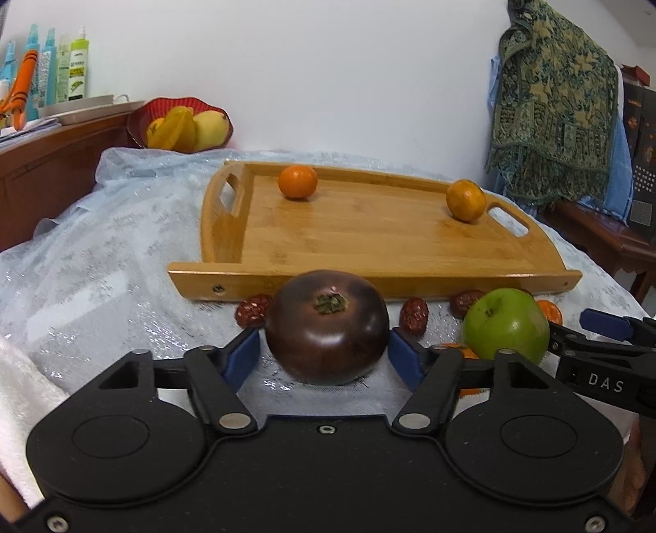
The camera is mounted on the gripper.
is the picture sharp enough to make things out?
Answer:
yes, it's mostly sharp and evenly lit, so things are easy to make out.
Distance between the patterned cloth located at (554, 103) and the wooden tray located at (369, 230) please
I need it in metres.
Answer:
Approximately 0.81 m.
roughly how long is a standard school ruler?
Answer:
a standard school ruler is about 30 centimetres, or 12 inches, long.
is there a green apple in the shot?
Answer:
yes, there's a green apple on the right side near the gripper.
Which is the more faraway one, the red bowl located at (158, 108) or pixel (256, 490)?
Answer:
The red bowl located at (158, 108).
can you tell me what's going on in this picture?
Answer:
a black gripper with blue pads is in front of a dark round fruit on a cloth-covered table, with a wooden tray, oranges, wrinkly red dried fruits and a green apple around it.
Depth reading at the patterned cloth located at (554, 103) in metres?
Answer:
Approximately 0.61 m.
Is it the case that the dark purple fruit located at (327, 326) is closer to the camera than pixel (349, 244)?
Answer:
Yes.
